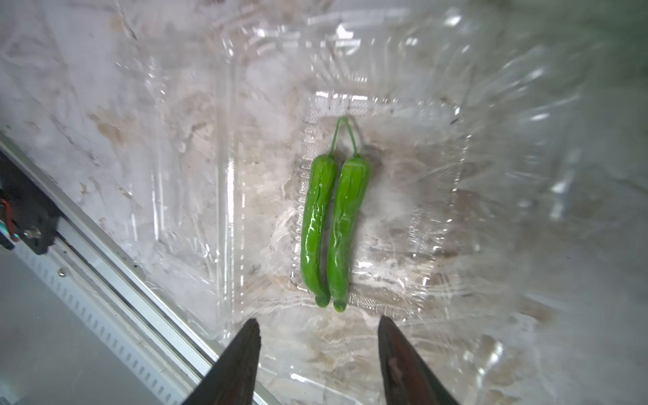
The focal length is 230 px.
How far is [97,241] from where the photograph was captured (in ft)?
0.780

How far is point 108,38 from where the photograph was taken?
0.579 feet

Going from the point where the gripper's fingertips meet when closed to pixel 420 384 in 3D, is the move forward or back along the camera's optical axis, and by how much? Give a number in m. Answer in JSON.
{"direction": "back", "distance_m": 0.033}

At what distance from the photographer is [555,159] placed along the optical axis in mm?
118

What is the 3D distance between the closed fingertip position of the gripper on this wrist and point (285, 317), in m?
0.108

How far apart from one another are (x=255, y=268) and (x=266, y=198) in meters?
0.058

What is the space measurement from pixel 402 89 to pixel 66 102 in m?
0.287

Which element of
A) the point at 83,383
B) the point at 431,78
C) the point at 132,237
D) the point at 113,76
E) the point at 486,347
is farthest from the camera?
the point at 83,383

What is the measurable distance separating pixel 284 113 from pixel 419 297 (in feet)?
0.484

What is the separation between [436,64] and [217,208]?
175 mm

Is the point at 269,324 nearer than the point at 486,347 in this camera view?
No

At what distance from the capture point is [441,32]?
119 mm

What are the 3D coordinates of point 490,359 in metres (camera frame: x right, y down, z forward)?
(0.114, 0.098, 0.151)

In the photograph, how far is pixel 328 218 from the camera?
0.152 m

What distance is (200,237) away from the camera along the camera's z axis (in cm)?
19.7

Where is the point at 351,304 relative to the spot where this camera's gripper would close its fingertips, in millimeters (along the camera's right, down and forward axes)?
(24, 22, 75)

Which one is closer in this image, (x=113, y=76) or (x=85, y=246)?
(x=113, y=76)

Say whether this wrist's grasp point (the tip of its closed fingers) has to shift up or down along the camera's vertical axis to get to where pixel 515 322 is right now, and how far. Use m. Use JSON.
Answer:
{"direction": "down", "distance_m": 0.020}

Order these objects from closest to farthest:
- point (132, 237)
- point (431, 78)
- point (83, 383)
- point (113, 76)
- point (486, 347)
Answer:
1. point (431, 78)
2. point (486, 347)
3. point (113, 76)
4. point (132, 237)
5. point (83, 383)

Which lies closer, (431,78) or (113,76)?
(431,78)

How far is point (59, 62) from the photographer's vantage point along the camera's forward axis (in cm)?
19.7

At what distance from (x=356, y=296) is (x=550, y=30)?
0.572ft

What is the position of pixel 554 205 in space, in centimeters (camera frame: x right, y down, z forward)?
(12.7, 0.2, 12.2)

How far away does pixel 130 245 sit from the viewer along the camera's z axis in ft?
0.737

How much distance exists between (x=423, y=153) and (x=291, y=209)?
0.093 metres

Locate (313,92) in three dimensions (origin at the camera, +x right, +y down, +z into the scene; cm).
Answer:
(-0.4, -6.4, 14.3)

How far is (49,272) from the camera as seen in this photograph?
0.896ft
